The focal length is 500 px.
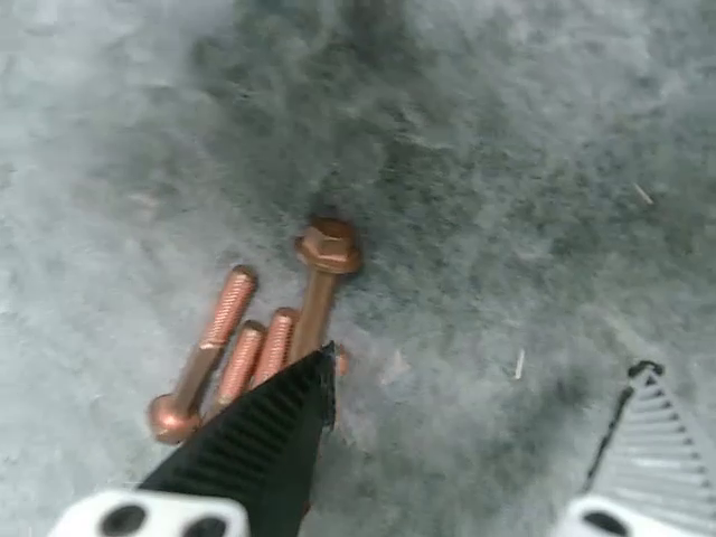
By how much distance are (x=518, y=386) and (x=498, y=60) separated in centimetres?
9.8

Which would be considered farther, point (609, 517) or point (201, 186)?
point (201, 186)

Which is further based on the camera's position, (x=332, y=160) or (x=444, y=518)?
(x=444, y=518)

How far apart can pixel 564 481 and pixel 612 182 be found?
0.328 feet

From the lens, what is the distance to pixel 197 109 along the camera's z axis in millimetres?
171

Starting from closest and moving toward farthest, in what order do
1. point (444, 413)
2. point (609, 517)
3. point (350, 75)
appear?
point (609, 517) → point (350, 75) → point (444, 413)

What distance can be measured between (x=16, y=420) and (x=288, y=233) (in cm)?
21.1

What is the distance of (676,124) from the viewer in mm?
125

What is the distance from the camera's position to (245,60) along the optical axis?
0.160 m

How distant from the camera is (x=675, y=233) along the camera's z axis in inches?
5.23

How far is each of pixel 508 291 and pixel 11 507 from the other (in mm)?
323

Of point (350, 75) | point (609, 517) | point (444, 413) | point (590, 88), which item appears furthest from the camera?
point (444, 413)

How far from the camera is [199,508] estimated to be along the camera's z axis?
0.076 m

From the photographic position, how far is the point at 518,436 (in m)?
0.169

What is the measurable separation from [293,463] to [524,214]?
0.092 m

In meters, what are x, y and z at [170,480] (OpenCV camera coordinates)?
(-0.031, 0.035, 0.085)

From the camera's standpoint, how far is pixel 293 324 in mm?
180

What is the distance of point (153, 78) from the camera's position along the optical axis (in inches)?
6.83

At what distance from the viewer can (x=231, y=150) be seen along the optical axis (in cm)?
17.2

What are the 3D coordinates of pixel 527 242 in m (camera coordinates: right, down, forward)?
(0.049, -0.008, 0.147)

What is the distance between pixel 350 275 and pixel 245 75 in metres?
0.073

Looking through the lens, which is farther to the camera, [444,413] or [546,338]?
[444,413]

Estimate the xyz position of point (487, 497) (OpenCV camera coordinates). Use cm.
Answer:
(4.6, 8.2, 18.2)
